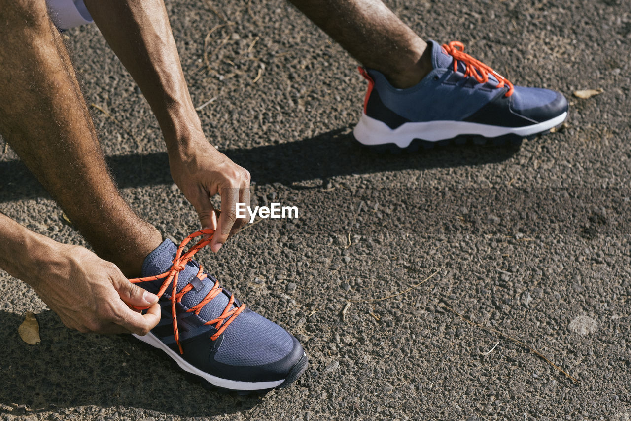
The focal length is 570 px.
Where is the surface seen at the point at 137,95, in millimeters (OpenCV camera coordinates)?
(-828, -534, 2631)

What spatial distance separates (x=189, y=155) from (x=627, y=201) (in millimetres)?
1792

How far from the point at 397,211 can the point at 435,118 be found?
1.51 feet

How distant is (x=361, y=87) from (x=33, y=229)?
157 centimetres

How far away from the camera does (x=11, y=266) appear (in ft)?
4.77

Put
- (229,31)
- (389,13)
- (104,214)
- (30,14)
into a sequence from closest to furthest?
(30,14) → (104,214) → (389,13) → (229,31)

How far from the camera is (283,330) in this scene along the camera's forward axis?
1822mm

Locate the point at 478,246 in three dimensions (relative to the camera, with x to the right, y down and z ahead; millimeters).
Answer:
(628, 138, 2178)

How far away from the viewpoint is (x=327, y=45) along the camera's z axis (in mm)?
2896

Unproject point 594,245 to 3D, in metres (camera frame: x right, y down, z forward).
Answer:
(1.08, 0.14, 2.19)

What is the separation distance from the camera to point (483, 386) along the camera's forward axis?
1.81 metres

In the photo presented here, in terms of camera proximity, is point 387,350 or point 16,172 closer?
point 387,350

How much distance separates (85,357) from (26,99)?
2.81 ft

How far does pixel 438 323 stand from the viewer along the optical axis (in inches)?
76.9

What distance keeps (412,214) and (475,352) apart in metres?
0.62

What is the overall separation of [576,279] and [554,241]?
0.18m

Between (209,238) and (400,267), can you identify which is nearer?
(209,238)

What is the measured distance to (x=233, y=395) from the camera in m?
1.77

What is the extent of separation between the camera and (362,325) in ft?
6.39

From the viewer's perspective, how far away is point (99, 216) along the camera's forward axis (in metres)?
1.57

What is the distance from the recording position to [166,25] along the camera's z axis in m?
1.79

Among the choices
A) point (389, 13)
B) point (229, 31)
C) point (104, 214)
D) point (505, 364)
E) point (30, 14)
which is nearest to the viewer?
point (30, 14)

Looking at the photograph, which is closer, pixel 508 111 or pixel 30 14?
pixel 30 14
